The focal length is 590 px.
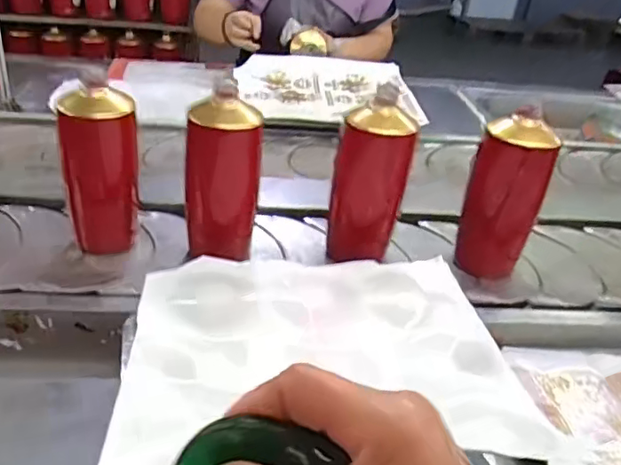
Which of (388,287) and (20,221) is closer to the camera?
(388,287)

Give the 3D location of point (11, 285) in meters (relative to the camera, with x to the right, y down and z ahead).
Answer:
(-0.307, 0.054, 0.584)

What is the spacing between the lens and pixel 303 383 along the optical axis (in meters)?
0.21

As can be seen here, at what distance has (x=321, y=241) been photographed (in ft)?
2.42

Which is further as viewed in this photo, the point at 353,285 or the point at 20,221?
the point at 20,221

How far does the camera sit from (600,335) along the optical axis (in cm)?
62.5

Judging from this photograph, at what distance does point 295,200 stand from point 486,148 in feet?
0.89

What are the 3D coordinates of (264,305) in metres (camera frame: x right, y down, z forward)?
(-0.044, 0.069, 0.555)

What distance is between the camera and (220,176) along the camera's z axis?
619mm

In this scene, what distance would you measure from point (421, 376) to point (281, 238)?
11.12 inches

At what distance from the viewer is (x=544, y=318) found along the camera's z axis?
2.083 ft

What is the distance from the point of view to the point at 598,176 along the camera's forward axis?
3.577 feet

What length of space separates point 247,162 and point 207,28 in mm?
963

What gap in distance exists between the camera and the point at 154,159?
901mm

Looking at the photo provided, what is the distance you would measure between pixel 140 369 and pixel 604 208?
3.053ft

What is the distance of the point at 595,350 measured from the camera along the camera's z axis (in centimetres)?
62.2

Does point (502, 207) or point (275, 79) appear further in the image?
point (275, 79)

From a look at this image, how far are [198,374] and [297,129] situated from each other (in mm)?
659

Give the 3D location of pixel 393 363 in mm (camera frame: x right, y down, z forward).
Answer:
(72, 115, 521)

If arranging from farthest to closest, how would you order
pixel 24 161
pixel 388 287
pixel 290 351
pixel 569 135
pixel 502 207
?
pixel 569 135, pixel 24 161, pixel 502 207, pixel 388 287, pixel 290 351

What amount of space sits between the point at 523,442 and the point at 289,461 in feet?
1.04

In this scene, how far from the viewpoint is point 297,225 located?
2.500 feet

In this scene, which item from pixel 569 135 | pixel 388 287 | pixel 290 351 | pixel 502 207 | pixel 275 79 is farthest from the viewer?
pixel 569 135
